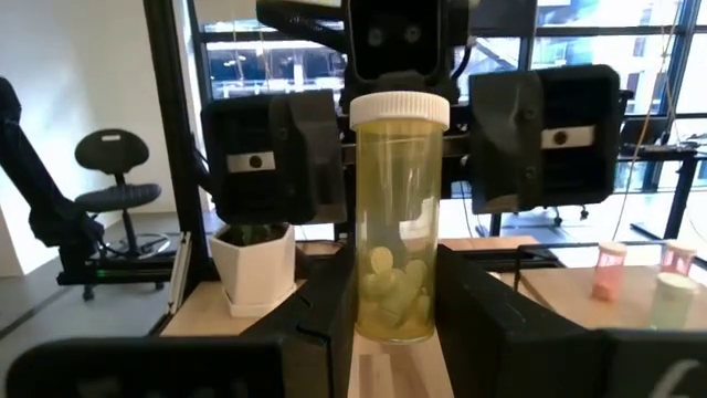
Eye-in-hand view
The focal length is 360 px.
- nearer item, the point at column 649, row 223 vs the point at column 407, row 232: The point at column 407, row 232.
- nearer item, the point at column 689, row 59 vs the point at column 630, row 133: The point at column 630, row 133.
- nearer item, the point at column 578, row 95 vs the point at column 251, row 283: The point at column 578, row 95.
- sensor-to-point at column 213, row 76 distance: 3.3 m.
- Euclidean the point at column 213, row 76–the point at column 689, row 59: 4.4 m.
